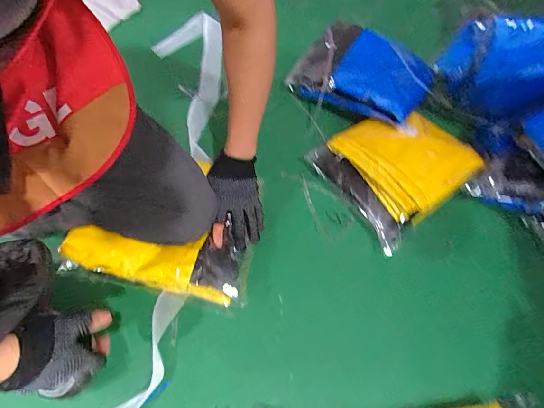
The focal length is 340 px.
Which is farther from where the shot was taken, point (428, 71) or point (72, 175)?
point (428, 71)

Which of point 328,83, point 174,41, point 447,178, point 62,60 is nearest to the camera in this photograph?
point 62,60

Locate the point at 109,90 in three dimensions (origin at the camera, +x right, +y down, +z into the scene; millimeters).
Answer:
(-212, -148, 439)

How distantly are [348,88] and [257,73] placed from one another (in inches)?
13.38

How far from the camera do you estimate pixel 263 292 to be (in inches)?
23.73

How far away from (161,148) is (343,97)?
41.4 centimetres

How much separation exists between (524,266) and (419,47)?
0.727 m

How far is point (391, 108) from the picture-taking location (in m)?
0.680

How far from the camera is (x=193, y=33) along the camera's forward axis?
884 millimetres

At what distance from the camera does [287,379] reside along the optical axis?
54.6 cm

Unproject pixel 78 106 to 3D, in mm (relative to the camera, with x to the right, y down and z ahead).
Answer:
(-244, -123, 425)

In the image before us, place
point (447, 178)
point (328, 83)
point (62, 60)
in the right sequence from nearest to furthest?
1. point (62, 60)
2. point (447, 178)
3. point (328, 83)

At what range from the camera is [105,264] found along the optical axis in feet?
1.657

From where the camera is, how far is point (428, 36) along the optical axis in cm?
103.4

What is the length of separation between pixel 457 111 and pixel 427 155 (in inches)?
7.04

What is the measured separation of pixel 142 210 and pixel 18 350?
0.212 meters

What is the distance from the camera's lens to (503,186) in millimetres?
651

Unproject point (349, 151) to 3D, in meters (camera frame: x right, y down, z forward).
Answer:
(0.151, -0.102, 0.656)

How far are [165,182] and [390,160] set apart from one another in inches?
16.73

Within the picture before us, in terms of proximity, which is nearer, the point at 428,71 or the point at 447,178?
the point at 447,178

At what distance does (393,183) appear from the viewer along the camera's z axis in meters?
0.617

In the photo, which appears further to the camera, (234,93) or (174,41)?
(174,41)

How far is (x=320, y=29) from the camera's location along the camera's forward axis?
1096 mm
